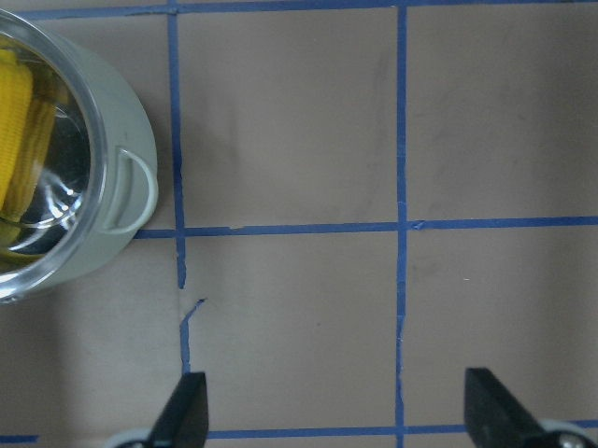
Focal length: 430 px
Please report the distance between the lens and point 128,25. Measure in millimeters.
456mm

What's the z-distance of point 203,60 from the camera in millimeters?
459mm

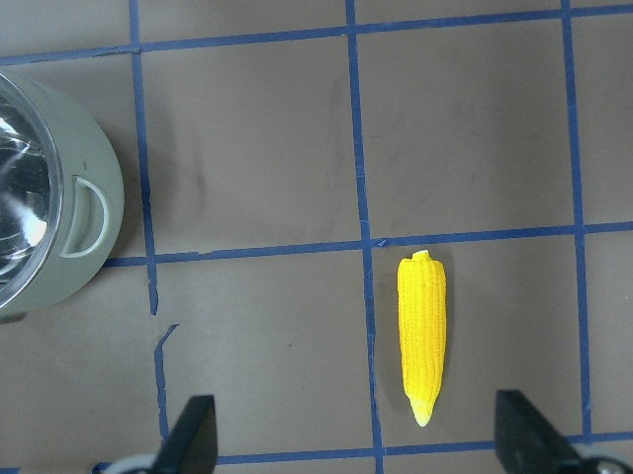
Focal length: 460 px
Please report the distance between the lens and point 215,382. Measure in millimeters.
523mm

What's the z-distance of point 202,180 from the camera in millimeters?
515mm

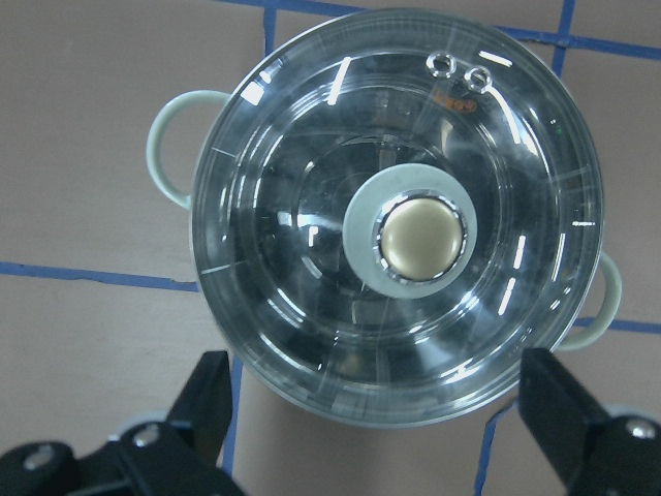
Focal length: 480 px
Please report the distance between the lens and point 138,196. Measure in millimeters.
402mm

What's the z-distance of point 572,474 from the camera in millimeters?
110mm

